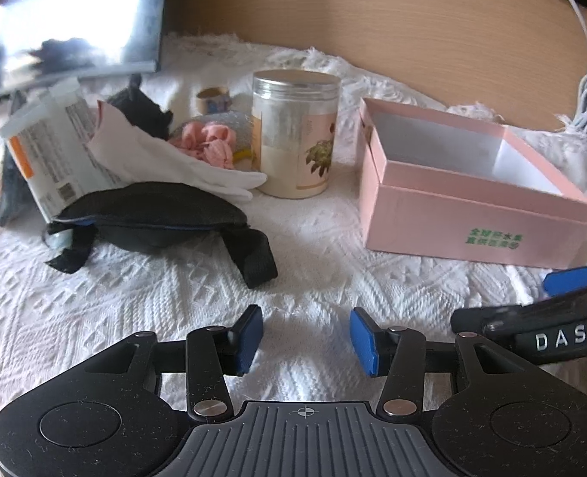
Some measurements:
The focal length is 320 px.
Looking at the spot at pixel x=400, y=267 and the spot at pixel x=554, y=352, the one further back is the spot at pixel x=400, y=267.
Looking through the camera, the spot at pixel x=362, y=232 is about 24.2 centimeters away.
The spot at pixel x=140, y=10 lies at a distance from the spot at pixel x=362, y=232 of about 42.4 centimeters.
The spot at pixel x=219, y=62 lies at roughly 42.0 centimeters from the camera.
